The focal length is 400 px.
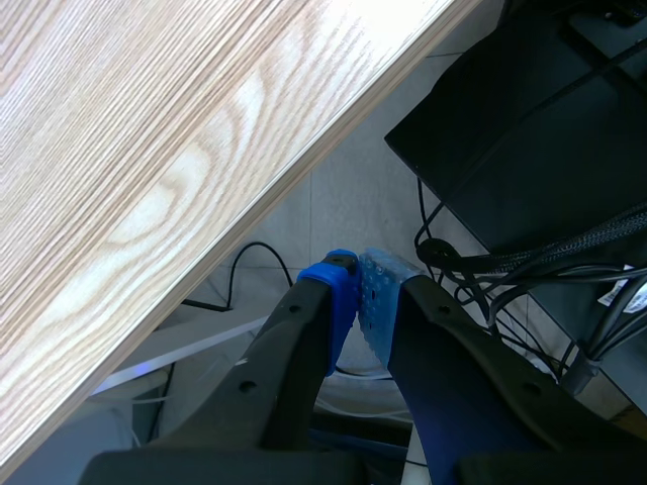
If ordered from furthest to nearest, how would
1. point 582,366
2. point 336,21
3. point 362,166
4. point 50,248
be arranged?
point 362,166 → point 582,366 → point 50,248 → point 336,21

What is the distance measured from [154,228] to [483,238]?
0.259 metres

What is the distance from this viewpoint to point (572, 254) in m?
0.286

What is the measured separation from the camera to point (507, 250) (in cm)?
31.7

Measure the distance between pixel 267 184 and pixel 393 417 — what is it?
85.7 centimetres

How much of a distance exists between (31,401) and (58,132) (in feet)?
0.391

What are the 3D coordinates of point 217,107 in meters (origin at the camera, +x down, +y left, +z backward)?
(-0.051, 0.039, -0.141)

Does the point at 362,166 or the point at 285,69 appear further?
the point at 362,166

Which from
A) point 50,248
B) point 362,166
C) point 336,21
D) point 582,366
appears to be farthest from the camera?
point 362,166

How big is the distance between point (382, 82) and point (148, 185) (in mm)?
94

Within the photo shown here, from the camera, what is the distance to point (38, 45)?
0.166 metres

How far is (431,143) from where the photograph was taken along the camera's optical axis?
1.083 feet

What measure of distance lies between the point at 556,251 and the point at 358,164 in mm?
676

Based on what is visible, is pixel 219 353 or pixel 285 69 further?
pixel 219 353

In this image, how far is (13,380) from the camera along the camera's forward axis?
17.9 cm

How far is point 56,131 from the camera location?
165 mm

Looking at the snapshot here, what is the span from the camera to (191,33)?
14.3 centimetres

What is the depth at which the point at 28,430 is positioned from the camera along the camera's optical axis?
177 mm

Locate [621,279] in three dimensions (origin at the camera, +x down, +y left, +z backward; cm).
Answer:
(2.0, -20.5, -27.4)

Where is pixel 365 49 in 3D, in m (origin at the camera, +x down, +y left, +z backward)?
(-0.064, -0.012, -0.125)

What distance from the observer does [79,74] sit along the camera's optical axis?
0.524 feet

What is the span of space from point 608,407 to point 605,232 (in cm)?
63.7

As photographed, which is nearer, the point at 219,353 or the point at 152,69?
the point at 152,69
